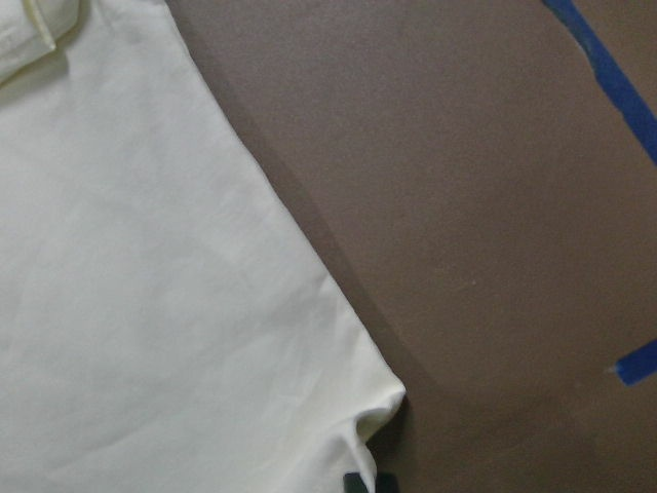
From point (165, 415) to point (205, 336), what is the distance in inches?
1.45

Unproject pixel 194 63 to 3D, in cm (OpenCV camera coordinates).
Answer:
(-6.0, -8.1, 21.2)

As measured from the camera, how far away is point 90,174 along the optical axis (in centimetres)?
21.3

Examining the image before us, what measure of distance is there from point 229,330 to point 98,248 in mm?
70

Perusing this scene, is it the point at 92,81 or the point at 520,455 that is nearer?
the point at 520,455

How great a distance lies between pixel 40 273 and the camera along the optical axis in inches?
8.30

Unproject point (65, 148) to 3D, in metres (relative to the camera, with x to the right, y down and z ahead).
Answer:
(-0.121, -0.044, 0.216)

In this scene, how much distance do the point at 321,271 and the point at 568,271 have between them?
0.311 feet

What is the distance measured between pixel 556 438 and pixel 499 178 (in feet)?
0.329

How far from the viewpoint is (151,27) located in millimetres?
216

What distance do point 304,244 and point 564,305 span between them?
103 millimetres

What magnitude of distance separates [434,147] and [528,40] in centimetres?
5.7

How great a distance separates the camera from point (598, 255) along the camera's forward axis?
180 mm

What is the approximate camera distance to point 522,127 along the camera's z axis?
0.188 metres

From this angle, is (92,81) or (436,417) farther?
(92,81)

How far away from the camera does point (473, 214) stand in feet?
0.617

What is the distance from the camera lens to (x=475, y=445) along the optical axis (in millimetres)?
180

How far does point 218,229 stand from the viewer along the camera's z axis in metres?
0.202

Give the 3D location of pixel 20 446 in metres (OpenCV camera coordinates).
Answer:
(-0.135, 0.088, 0.205)

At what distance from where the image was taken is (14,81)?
0.226 metres
